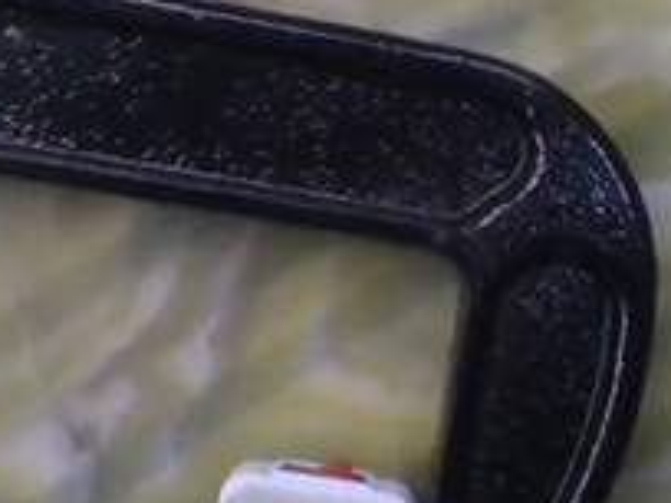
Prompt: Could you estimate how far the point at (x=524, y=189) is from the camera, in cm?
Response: 31.9

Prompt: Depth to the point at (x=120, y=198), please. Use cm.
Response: 33.6

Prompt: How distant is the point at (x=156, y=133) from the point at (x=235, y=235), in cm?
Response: 3.0

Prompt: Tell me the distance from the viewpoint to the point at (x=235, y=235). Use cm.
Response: 33.6

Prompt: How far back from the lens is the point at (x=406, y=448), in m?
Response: 0.336

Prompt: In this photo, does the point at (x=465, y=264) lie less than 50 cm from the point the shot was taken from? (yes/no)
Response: yes

